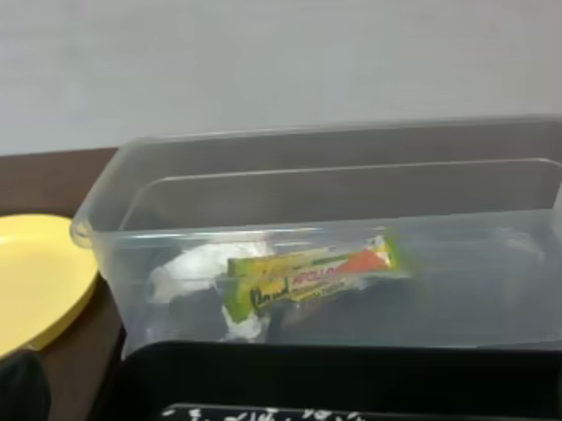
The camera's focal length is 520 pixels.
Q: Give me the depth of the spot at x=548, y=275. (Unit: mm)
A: Depth: 348 mm.
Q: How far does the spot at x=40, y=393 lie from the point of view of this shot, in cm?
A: Estimated at 9.6 cm.
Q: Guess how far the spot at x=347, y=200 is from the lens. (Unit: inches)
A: Estimated at 15.1 in.
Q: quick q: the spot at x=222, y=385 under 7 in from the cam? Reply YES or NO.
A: NO.
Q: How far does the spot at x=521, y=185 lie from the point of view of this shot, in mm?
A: It's 371 mm away.
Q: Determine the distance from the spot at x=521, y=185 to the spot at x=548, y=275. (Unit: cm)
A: approx 6.7 cm
